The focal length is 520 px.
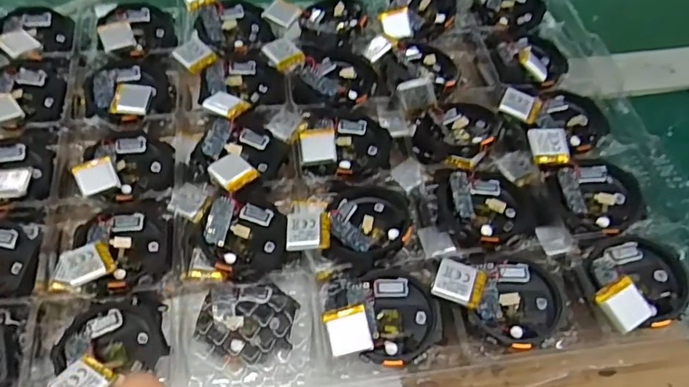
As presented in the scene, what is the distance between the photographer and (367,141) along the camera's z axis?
0.337 metres

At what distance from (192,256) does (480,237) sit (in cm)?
16.0

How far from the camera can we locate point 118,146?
0.313m

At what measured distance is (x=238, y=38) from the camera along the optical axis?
0.378 metres

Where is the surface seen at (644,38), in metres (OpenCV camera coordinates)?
(0.242, -0.124, 0.445)

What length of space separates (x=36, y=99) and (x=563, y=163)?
0.332 meters

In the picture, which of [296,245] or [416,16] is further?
[416,16]

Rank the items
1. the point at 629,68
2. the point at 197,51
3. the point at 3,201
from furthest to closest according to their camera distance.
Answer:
the point at 629,68, the point at 197,51, the point at 3,201

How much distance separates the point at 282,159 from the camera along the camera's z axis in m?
0.318

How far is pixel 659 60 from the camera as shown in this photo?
43.2 cm

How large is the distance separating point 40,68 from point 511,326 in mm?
335

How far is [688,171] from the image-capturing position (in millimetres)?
372

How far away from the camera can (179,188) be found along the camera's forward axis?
1.008ft

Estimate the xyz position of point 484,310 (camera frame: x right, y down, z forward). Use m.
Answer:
(0.071, 0.061, 0.267)

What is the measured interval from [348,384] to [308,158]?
131 mm

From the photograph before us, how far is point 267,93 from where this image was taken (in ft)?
1.167

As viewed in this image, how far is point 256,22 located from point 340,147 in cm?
13.3

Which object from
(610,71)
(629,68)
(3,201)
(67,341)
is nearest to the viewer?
(67,341)

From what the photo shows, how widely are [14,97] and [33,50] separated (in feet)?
0.125

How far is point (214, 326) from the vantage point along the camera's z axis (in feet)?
0.887

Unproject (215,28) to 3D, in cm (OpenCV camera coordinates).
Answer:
(-9.4, -11.8, 37.4)

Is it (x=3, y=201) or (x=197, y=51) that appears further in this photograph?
(x=197, y=51)

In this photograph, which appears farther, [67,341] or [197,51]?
[197,51]
